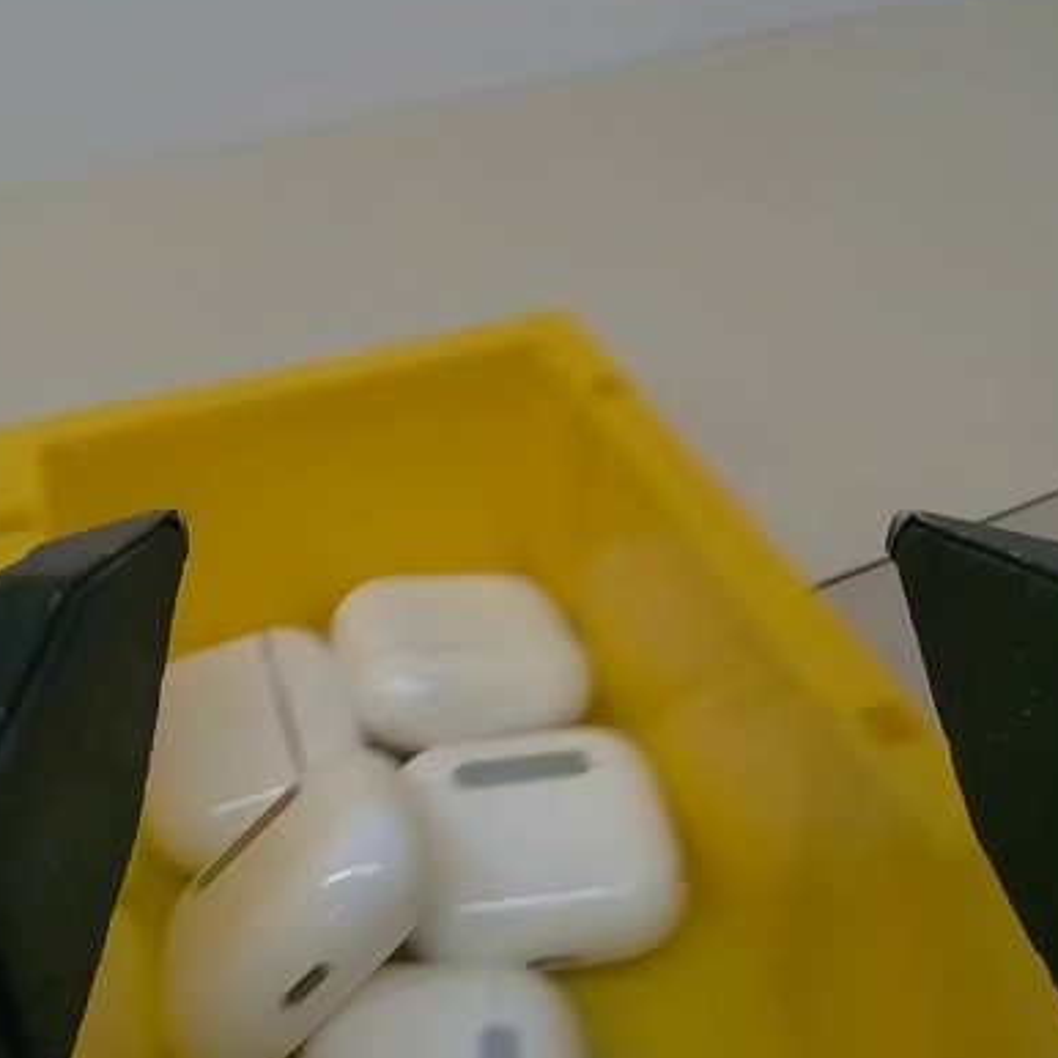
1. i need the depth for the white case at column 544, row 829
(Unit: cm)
18.7
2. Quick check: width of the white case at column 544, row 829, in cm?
4.3
